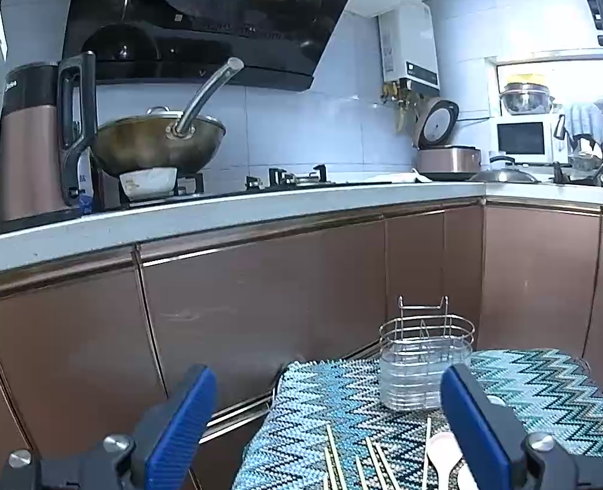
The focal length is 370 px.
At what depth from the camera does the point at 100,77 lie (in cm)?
84.5

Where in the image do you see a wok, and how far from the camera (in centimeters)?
(156,147), 66.8 centimeters

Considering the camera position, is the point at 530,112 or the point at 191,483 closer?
the point at 191,483

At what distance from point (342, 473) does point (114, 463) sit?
420mm

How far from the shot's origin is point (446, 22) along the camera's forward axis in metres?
1.67

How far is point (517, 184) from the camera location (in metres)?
1.10

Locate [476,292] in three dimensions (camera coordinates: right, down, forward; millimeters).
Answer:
(643, 169, 1234)

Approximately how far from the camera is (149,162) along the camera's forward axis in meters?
0.69

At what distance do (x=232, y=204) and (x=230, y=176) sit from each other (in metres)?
0.66

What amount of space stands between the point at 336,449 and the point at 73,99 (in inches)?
25.69

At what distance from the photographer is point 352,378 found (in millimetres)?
636

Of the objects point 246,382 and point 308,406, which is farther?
point 246,382

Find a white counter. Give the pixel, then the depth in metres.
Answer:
(216, 221), 0.571 metres

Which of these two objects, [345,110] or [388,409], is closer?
[388,409]

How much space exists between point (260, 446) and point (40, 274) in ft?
1.30

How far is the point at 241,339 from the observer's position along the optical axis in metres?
0.63

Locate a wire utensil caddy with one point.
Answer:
(425, 368)

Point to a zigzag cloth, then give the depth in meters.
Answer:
(543, 393), 0.481 meters

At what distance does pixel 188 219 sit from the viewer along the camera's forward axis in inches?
21.25

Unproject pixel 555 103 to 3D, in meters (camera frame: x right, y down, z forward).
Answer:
(1.232, -0.732, 1.393)

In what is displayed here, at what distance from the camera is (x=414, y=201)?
2.969 ft
